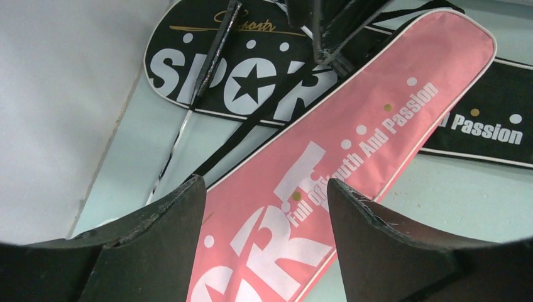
1. You're trying to reach the strap located at <295, 78>. Move left or right?
right
2. Give the depth of the strap located at <295, 78> relative to the camera. Give it in inches.
roughly 16.6 inches
3. Are my finger tips less than 5.3 inches off from the pink cover located at <265, 251>? Yes or no?
no
